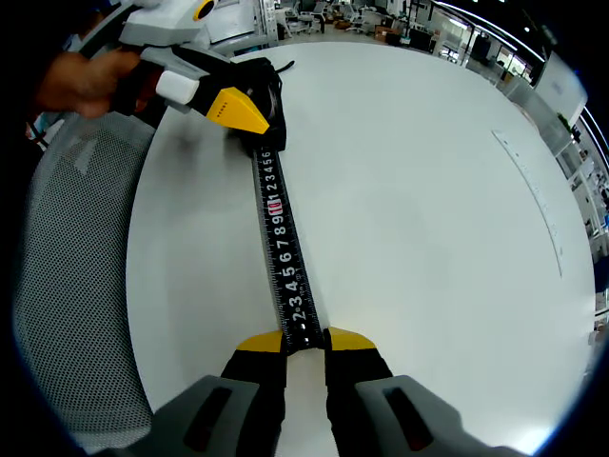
Query: Looking at this photo, what's the depth of the blade at (284, 247)? Report lengths in cm. Use a full sentence.
Result: The distance between the lens and the blade at (284, 247) is 13.3 cm.
Query: Distance of the surface at (190, 268) from the lens? Report lengths in cm. Use a full sentence.
Result: The estimated depth of the surface at (190, 268) from the camera is 14.5 cm.
Query: Estimate the camera's range to the surface at (222, 293). Report lengths in cm. Use a full sentence.
Result: The surface at (222, 293) is at a depth of 13.7 cm.
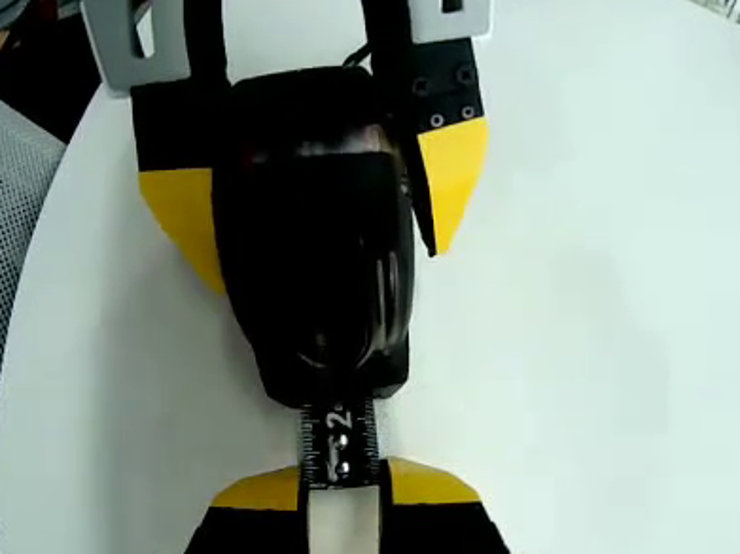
Query: Looking at this photo, what's the depth of the case at (315, 246)? Report lengths in cm. Use a full sentence.
Result: The distance between the lens and the case at (315, 246) is 7.9 cm.
Query: Distance of the blade at (337, 441) from the lens? Report lengths in cm. Use a full sentence.
Result: The estimated depth of the blade at (337, 441) from the camera is 11.4 cm.
Query: Estimate the camera's range to the surface at (504, 314). Report lengths in cm. Use a full sentence.
Result: The surface at (504, 314) is at a depth of 14.6 cm.
